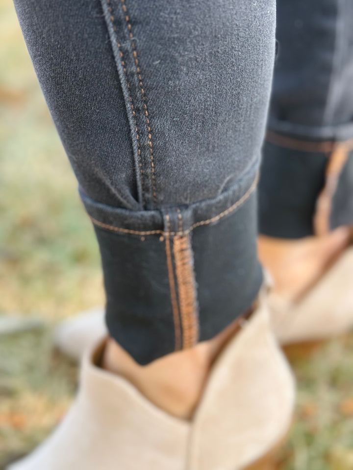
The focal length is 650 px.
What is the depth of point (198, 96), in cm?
37.8
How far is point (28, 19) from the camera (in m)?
0.36
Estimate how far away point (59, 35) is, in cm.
35.6
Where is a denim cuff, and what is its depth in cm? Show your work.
Position in the image: (177, 269)
Endpoints: (107, 323), (255, 209)
Size in pixels = √((255 - 107)² + (323 - 209)²) = 187 px
Physical size ≈ 13.2 cm
Depth = focal length · physical size / size in pixels = 650 · 13.2 / 187 = 45.9 cm
